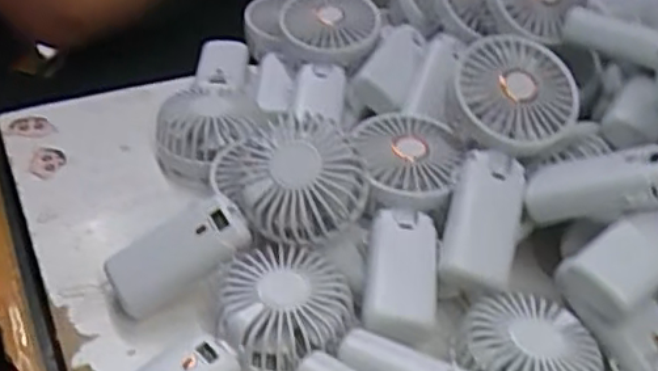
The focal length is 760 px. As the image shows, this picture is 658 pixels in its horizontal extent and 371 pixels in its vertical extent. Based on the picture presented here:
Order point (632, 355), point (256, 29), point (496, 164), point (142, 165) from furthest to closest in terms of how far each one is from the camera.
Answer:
point (256, 29) > point (142, 165) > point (496, 164) > point (632, 355)

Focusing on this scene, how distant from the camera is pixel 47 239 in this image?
0.555 metres

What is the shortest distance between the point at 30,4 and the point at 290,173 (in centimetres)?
42.5

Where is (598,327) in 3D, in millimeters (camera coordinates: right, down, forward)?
(162, 85, 467)

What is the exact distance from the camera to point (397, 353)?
0.443 m

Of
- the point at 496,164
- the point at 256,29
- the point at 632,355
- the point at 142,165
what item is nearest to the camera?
the point at 632,355

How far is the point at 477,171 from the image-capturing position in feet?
1.661

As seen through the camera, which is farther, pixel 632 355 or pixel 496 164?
pixel 496 164

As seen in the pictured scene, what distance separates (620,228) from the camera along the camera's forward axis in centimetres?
47.7

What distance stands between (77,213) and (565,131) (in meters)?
0.360

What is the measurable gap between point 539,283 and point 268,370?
20.9 centimetres

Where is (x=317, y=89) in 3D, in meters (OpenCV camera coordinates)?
(-0.010, -0.081, 0.652)

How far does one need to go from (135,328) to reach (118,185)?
0.160 metres

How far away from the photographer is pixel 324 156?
0.492 meters

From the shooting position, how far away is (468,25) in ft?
2.099

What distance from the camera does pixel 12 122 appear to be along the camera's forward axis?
2.139ft

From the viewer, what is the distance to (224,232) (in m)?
0.490

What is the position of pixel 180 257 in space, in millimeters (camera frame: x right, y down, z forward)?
(-98, 47, 497)

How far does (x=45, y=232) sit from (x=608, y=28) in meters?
0.441

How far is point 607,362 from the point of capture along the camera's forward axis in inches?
18.18

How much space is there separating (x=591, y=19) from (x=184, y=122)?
1.052ft

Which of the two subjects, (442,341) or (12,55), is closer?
(442,341)

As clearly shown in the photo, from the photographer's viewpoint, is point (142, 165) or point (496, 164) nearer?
point (496, 164)
